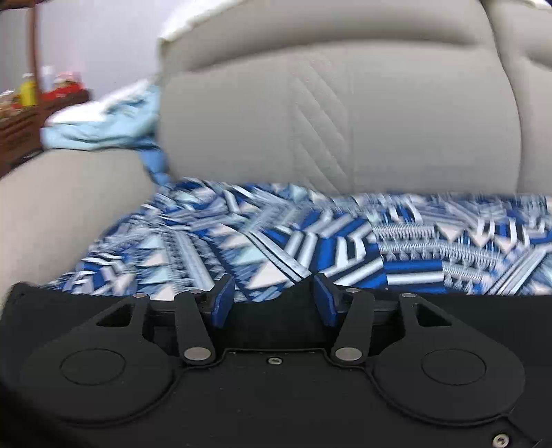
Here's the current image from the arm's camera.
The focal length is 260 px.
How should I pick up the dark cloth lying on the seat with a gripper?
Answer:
Pinch a fold gently and lift slowly.
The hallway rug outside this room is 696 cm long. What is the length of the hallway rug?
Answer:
The hallway rug is 696 cm long.
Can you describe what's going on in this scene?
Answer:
A black two-fingered gripper reaches toward a dark piece of fabric lying on a sofa. The sofa has a pale padded back and a blue and white patterned cover on its seat. A light blue cloth hangs over the armrest on the left, with a blurry background behind it.
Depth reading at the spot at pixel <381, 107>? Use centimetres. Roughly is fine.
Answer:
31 centimetres
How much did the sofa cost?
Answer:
Can't tell from the photo.
